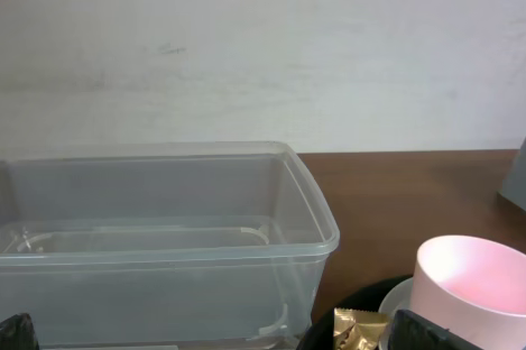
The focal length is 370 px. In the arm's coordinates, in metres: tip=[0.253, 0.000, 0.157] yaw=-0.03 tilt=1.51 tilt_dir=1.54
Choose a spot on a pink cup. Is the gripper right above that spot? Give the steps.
Pink cup: pixel (488, 293)
Where the gripper would land: below the picture
Gap right in the picture: about 0.192 m
Gap up in the picture: about 0.123 m
Picture right, in the arm's axes = (cos(yaw), sin(yaw)) = (cos(-0.03), sin(-0.03)) = (1.000, -0.030)
Picture up, in the arm's axes = (-sin(yaw), cos(yaw)) = (0.030, 1.000)
Move = gap right * picture right + gap up * picture up = 0.192 * (1.000, -0.030) + 0.123 * (0.030, 1.000) = (0.196, 0.117) m
Goal = tip + move = (0.253, 0.000) + (0.196, 0.117) = (0.449, 0.117) m
Length of the move = sqrt(0.196^2 + 0.117^2) = 0.228 m
Lined up (within 0.02 m)? 0.228 >= 0.02, so no
